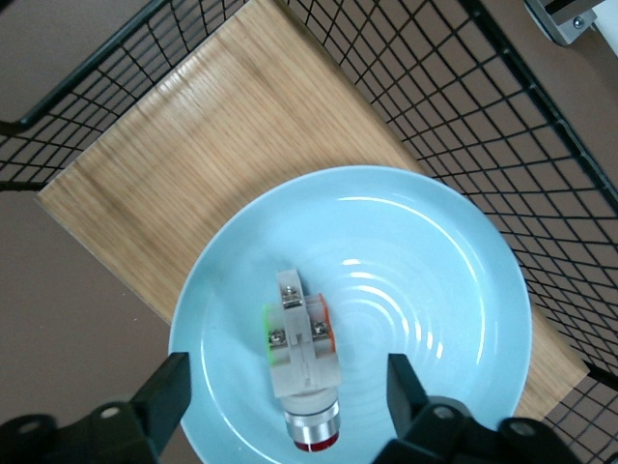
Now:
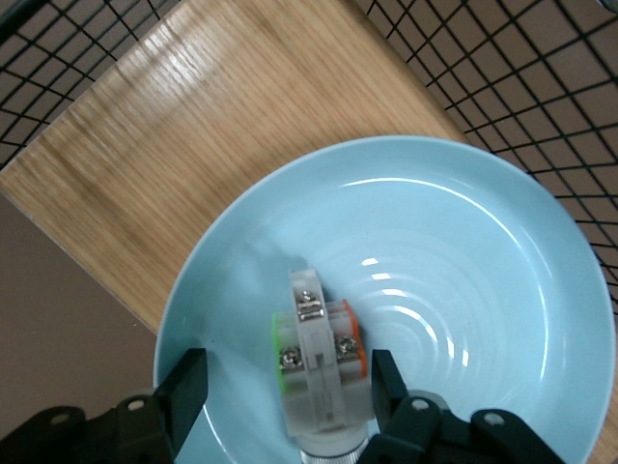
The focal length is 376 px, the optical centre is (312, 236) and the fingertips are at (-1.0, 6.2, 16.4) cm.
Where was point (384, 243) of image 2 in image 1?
[353, 248]
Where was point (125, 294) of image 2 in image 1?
[142, 289]
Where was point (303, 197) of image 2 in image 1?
[288, 212]
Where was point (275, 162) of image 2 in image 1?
[266, 184]
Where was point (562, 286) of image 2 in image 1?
[494, 283]
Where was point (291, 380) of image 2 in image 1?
[277, 354]
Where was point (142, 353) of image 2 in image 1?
[152, 338]
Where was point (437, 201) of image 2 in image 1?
[395, 215]
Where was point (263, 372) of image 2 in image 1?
[254, 349]
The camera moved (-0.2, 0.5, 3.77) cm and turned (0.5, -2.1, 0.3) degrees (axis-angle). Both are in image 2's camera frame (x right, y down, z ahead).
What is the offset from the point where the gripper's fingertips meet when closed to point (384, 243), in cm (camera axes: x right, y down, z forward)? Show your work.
Match in image 1: (353, 248)
Lens distortion: small
With the camera's turn undone = (353, 248) rotated by (-0.5, 2.1, -0.3) degrees = (367, 251)
Disparity in x = 367 - 384 = -17 px
Pixels from centre = 367 - 312 = 55 px
Depth = (focal length * move right - pixels from centre * move ahead) / disparity = (376 * (-0.2) - 55 * 3.77) / (-17) = (-75.2 - 207.35) / (-17) = -282.55 / (-17) = 16.6 cm
Right of the camera = (x - centre x) * depth / focal length = (384 - 312) * 16.6 / 376 = 3.2 cm
Down from the camera = (y - centre y) * depth / focal length = (243 - 236) * 16.6 / 376 = 0.3 cm
From the fingertips = (right, down, depth) - fingertips = (3.2, 0.3, 16.6) - (-1.0, 6.2, 16.4) = (4.2, -5.9, 0.2) cm
If I closed now, would that point be between the fingertips? no
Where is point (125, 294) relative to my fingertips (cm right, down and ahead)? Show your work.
Match in image 1: (142, 289)
Lens distortion: small
With the camera's turn undone = (142, 289) rotated by (-0.5, 2.1, -0.3) degrees = (158, 292)
Disparity in x = 158 - 125 = 33 px
Pixels from centre = 158 - 312 = -154 px
Depth = (focal length * move right - pixels from centre * move ahead) / disparity = (376 * (-0.2) - (-154) * 3.77) / 33 = (-75.2 - (-580.58)) / 33 = 505.38 / 33 = 15.3 cm
Right of the camera = (x - centre x) * depth / focal length = (125 - 312) * 15.3 / 376 = -7.6 cm
Down from the camera = (y - centre y) * depth / focal length = (294 - 236) * 15.3 / 376 = 2.4 cm
From the fingertips = (right, down, depth) - fingertips = (-7.6, 2.4, 15.3) - (-1.0, 6.2, 16.4) = (-6.6, -3.8, -1.1) cm
If I closed now, would that point be between the fingertips? no
